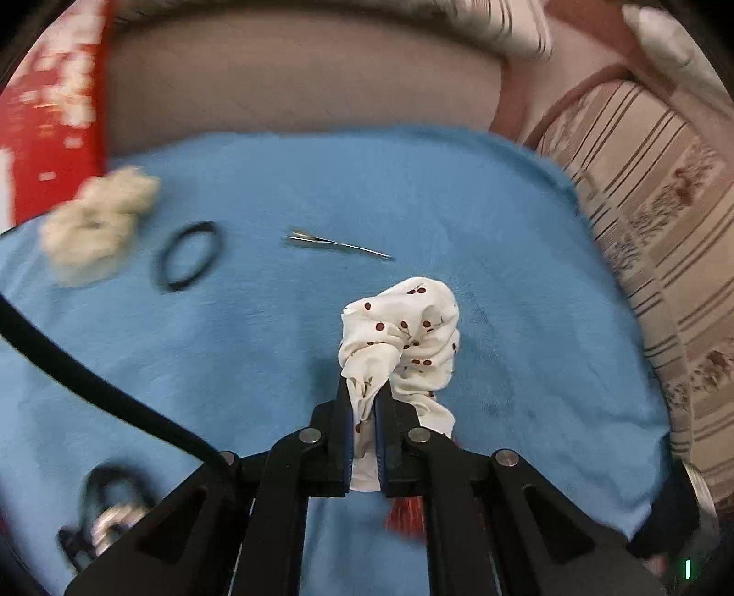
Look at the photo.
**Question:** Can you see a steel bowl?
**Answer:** No.

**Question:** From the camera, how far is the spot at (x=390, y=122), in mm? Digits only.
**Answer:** 320

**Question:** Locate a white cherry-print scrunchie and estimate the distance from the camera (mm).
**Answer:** (x=406, y=330), 118 mm

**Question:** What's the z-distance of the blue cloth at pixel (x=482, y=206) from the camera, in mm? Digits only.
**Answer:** 278

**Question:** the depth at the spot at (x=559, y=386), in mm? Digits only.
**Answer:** 199

